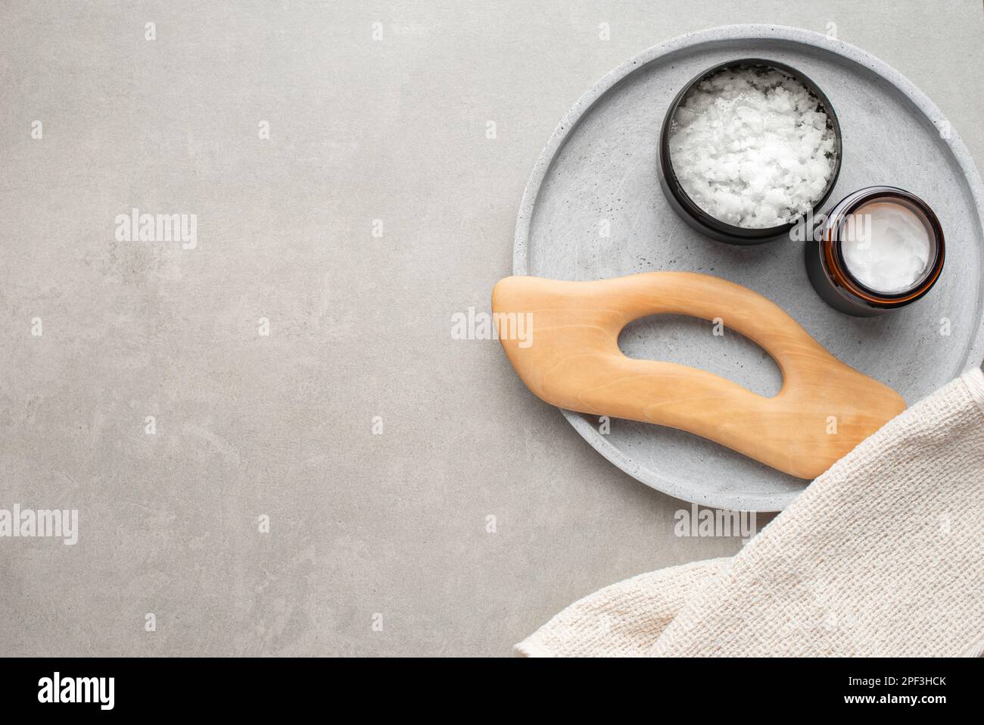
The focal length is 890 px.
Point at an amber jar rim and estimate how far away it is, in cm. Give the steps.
Location: (837, 251)
Edges: (836, 205), (927, 292)
Span in pixels = √((927 - 836)² + (292 - 205)²) = 126 px
Actual span ≈ 6.0 cm
Depth = focal length · actual span / span in pixels = 890 · 6.0 / 126 = 42.4 cm
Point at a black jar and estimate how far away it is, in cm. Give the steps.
Location: (692, 208)
Edges: (692, 226), (799, 72)
Span in pixels = √((799 - 692)² + (226 - 72)²) = 188 px
Actual span ≈ 9.2 cm
Depth = focal length · actual span / span in pixels = 890 · 9.2 / 188 = 43.6 cm
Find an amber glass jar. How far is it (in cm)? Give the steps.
Location: (839, 270)
Edges: (815, 289), (933, 213)
Span in pixels = √((933 - 815)² + (289 - 213)²) = 140 px
Actual span ≈ 6.8 cm
Depth = focal length · actual span / span in pixels = 890 · 6.8 / 140 = 43.2 cm
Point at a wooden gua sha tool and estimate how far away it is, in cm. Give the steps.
Location: (681, 390)
Edges: (492, 307), (888, 420)
Span in pixels = √((888 - 492)² + (420 - 307)²) = 412 px
Actual span ≈ 21.3 cm
Depth = focal length · actual span / span in pixels = 890 · 21.3 / 412 = 46.0 cm
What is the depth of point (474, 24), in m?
0.51
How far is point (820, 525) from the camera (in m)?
0.44
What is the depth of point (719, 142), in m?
0.44
